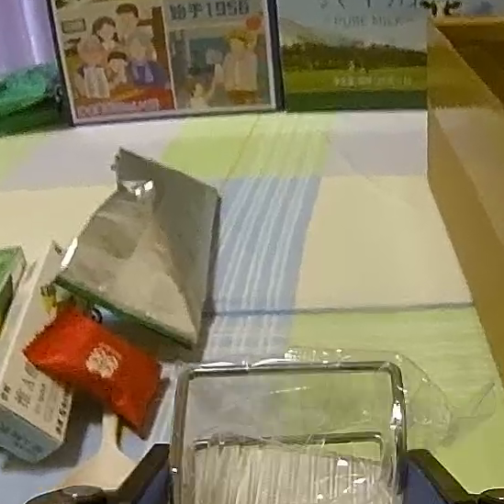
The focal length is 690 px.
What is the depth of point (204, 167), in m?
0.568
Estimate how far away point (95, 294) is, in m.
0.353
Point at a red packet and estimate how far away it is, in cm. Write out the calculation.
Pixel: (74, 349)
Edge pixels: (44, 329), (154, 399)
Span in the image = sqrt((154 - 44)^2 + (399 - 329)^2) = 130 px
Real span: about 6.4 cm
Depth = focal length * real span / span in the image = 690 * 6.4 / 130 = 34.0 cm
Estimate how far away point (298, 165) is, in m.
0.560
